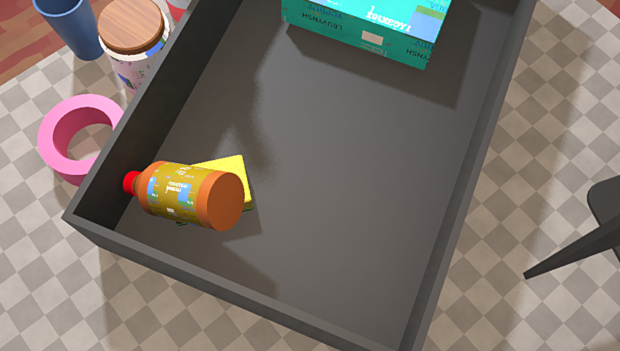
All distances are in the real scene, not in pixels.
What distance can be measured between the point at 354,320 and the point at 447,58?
1.301 ft

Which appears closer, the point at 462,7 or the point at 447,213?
the point at 447,213

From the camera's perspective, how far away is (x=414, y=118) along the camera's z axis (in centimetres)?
79.4

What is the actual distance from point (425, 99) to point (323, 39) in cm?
17.2

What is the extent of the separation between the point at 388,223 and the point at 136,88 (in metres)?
0.380

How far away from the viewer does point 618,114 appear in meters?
0.802

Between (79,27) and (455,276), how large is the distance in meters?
0.579

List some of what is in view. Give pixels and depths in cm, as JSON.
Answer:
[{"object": "jar", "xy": [132, 38], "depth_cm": 69.9}, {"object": "cup", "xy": [73, 25], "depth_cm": 74.5}, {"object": "bottle", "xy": [188, 194], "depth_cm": 61.8}]

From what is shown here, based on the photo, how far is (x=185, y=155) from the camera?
772 millimetres

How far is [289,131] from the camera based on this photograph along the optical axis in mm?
786

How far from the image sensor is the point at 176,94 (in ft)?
2.501

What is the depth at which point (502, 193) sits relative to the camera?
758 millimetres

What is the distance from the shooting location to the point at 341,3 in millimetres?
777

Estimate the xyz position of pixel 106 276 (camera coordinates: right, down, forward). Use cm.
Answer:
(-25.2, 12.4, 71.5)

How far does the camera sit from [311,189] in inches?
29.73

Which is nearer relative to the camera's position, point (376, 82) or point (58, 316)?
point (58, 316)

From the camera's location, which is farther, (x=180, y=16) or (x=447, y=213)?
(x=180, y=16)

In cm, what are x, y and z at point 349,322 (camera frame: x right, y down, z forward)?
(4.8, 17.7, 69.2)
